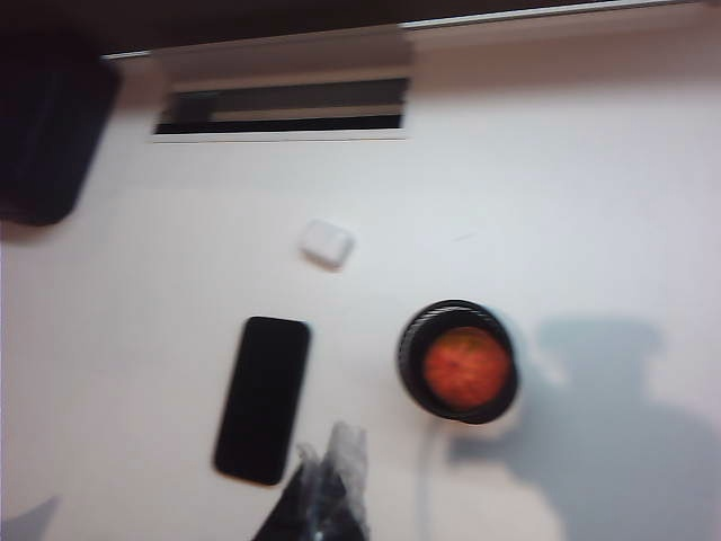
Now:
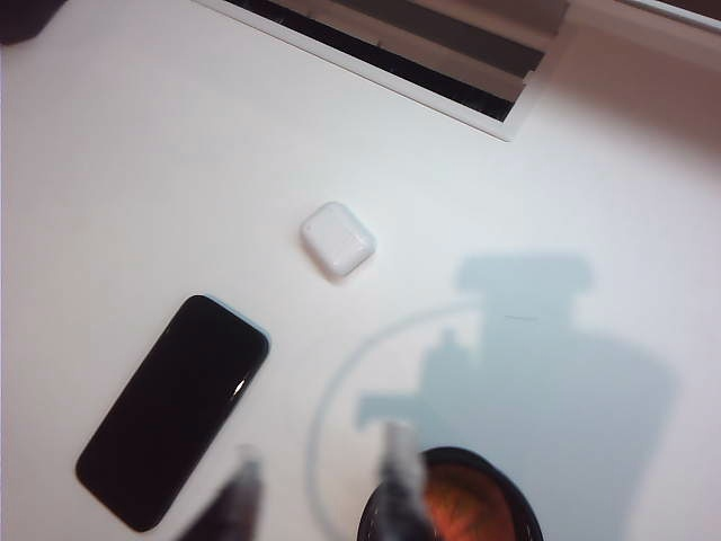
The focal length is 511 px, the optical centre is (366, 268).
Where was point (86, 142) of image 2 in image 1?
[137, 264]
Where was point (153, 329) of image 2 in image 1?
[230, 356]
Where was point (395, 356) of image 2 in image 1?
[394, 296]
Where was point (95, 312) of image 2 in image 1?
[186, 365]
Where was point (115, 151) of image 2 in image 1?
[159, 260]
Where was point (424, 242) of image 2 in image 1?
[382, 220]
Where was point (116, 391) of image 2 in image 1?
[221, 406]
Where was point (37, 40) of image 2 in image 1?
[77, 212]
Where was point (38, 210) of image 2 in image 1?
[121, 320]
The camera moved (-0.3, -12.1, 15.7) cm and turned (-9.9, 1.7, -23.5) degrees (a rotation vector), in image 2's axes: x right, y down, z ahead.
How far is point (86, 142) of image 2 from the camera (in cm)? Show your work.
In image 1: (137, 264)
Lens distortion: small
Without the rotation = (137, 264) rotated by (9.9, -1.7, 23.5) degrees = (151, 77)
Shift in x = 151 - 86 = 65 px
Pixels from centre = 151 - 366 = -215 px
Depth = (focal length * move right - pixels from centre * move ahead) / shift = (511 * (-0.3) - (-215) * 15.7) / 65 = (-153.3 - (-3375.5)) / 65 = 3222.2 / 65 = 49.6 cm
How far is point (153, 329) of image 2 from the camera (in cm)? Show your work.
In image 1: (230, 356)
Lens distortion: small
Without the rotation = (230, 356) rotated by (9.9, -1.7, 23.5) degrees = (209, 205)
Shift in y = 205 - 329 = -124 px
Pixels from centre = 205 - 268 = -63 px
Depth = (focal length * move down - pixels from centre * move ahead) / shift = (511 * (-12.1) - (-63) * 15.7) / (-124) = (-6183.1 - (-989.1)) / (-124) = -5194 / (-124) = 41.9 cm
